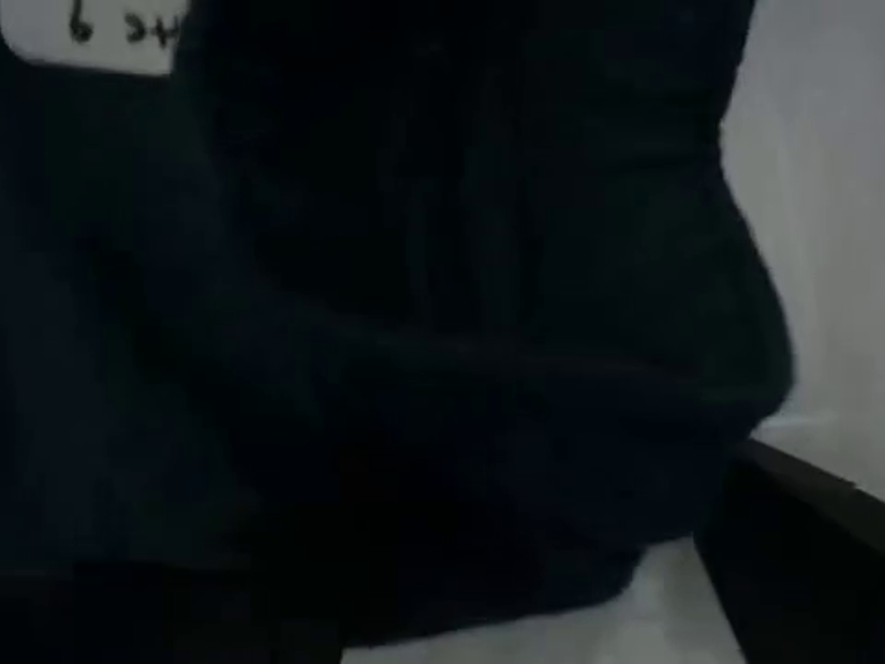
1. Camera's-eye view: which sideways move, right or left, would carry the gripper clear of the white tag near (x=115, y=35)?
right
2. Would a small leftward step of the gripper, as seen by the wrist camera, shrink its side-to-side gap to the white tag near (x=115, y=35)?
yes
